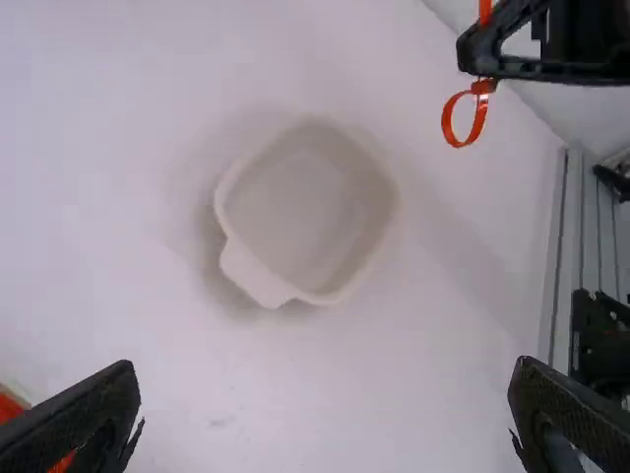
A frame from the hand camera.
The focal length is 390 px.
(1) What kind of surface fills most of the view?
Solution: A plain white, flat surface
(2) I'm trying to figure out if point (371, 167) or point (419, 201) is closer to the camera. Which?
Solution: point (371, 167)
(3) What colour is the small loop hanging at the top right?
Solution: Orange-red
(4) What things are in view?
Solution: A white dish, an orange-red loop, black gripper fingers, black hardware on a metal rail, and a red object at the lower left edge
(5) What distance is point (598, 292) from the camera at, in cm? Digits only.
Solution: 51.7
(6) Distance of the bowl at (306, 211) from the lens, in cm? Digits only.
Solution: 37.9
